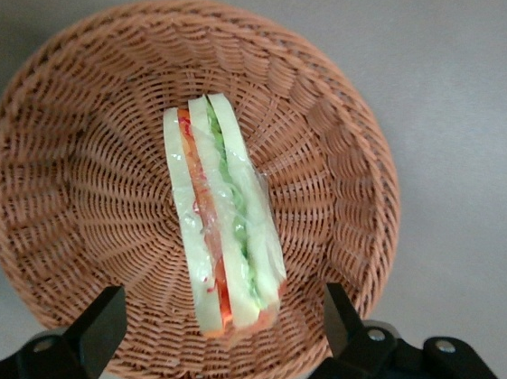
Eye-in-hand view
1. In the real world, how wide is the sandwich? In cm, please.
Approximately 5.2 centimetres
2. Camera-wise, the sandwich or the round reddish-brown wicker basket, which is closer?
The sandwich
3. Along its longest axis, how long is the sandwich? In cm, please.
Approximately 14.8 centimetres
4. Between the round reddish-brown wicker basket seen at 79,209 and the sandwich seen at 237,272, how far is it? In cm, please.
Approximately 18.0 centimetres
